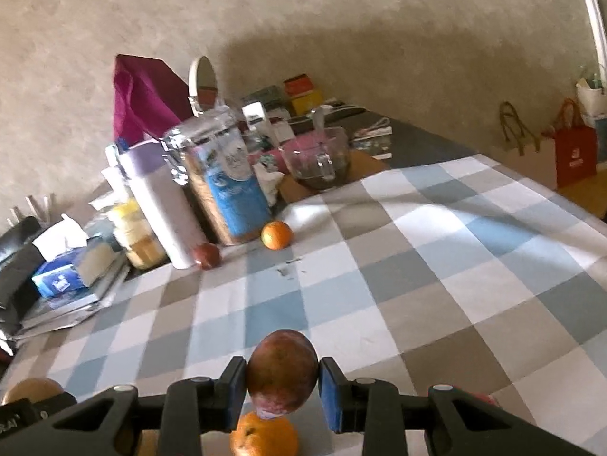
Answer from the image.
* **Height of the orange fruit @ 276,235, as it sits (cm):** 2.8
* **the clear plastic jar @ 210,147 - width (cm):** 8.4
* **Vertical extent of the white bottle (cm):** 17.6
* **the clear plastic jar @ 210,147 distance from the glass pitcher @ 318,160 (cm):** 14.0
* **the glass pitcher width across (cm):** 9.0
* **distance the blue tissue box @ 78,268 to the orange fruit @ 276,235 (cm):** 35.7
